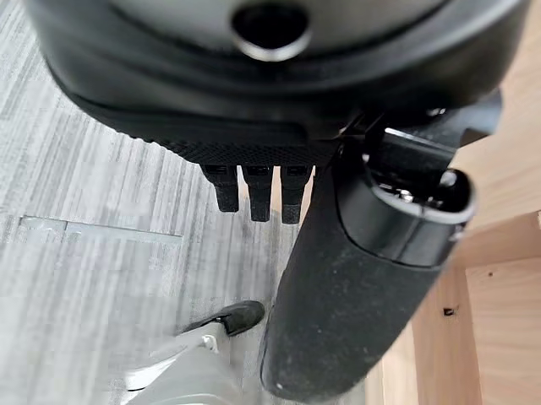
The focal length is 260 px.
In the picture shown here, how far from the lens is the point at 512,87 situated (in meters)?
0.259

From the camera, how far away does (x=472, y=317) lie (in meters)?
0.710

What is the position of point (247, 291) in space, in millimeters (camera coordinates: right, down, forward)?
(-90, 199, 649)

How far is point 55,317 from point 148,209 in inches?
10.77

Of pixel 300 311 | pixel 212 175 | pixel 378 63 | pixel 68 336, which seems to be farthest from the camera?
pixel 68 336

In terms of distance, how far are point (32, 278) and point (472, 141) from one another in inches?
28.54

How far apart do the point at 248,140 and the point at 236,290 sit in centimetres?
62.4

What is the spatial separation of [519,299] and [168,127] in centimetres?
83.2

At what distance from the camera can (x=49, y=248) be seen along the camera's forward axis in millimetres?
539

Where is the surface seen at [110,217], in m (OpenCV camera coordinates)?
(-0.394, 0.011, 0.593)

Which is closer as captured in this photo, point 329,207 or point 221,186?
point 329,207

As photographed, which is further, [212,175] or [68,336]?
[68,336]

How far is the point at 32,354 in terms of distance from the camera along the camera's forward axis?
1.585ft

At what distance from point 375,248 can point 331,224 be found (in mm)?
11

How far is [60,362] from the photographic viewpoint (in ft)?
1.623

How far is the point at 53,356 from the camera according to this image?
494mm

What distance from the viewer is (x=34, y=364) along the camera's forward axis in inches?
18.90

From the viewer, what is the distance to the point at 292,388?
0.281 ft

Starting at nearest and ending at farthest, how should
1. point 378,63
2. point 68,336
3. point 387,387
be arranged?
point 378,63 → point 68,336 → point 387,387

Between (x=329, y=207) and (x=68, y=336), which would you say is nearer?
(x=329, y=207)

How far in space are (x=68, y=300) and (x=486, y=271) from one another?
984 millimetres

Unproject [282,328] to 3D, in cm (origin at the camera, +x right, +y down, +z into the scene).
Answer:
(0.0, 3.6, 8.1)

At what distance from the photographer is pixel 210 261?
0.639 m
